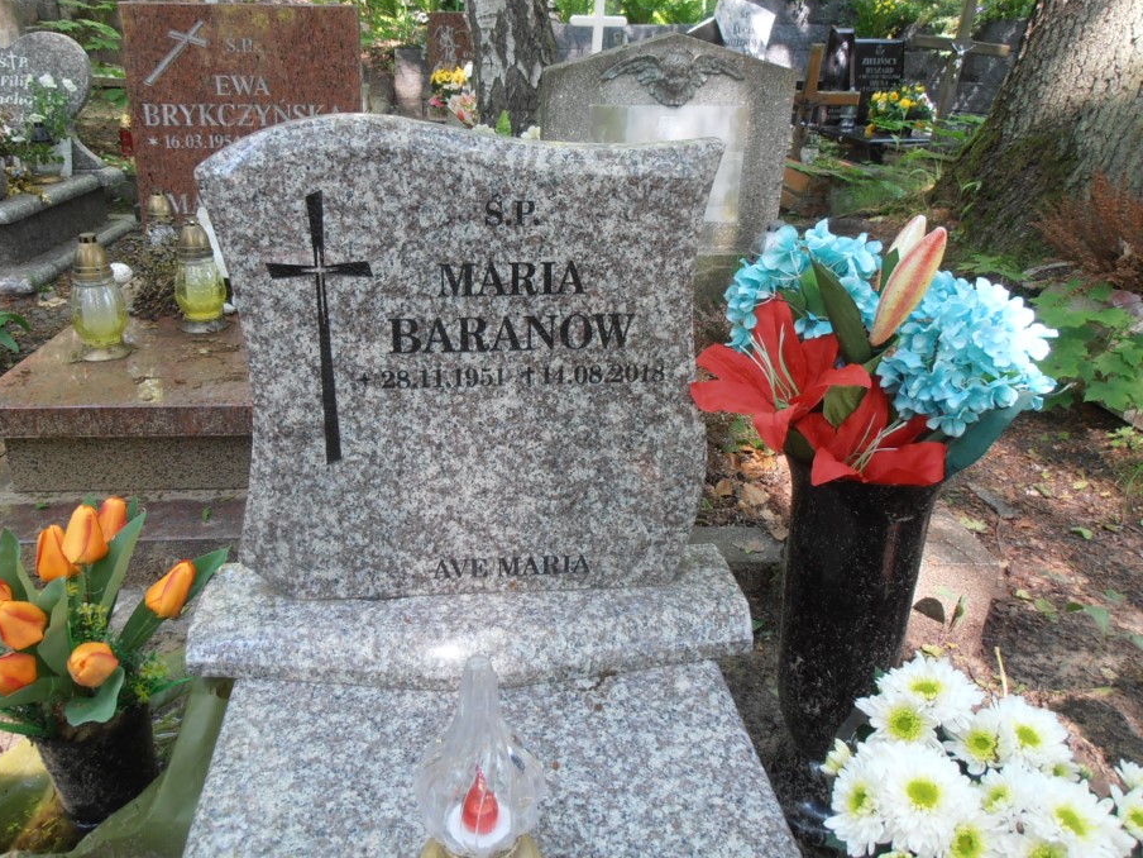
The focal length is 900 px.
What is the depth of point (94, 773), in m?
0.900
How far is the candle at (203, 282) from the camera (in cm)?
195.5
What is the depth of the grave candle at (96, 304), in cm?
174.4
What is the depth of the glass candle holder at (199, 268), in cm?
195.5
